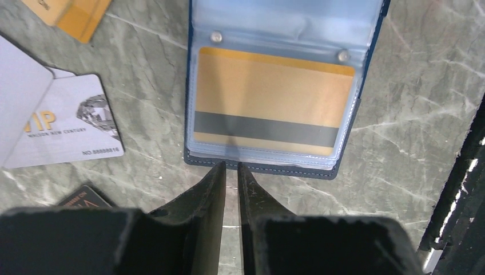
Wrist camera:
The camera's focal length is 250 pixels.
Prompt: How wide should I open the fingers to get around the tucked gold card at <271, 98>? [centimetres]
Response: 5.3

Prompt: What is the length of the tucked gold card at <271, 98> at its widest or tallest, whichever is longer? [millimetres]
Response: 85

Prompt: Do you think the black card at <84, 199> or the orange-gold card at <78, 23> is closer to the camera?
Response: orange-gold card

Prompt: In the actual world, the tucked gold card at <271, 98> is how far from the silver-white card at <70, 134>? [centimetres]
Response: 13.1

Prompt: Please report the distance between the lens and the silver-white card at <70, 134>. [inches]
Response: 6.3

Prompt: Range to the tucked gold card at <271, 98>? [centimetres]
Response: 14.0

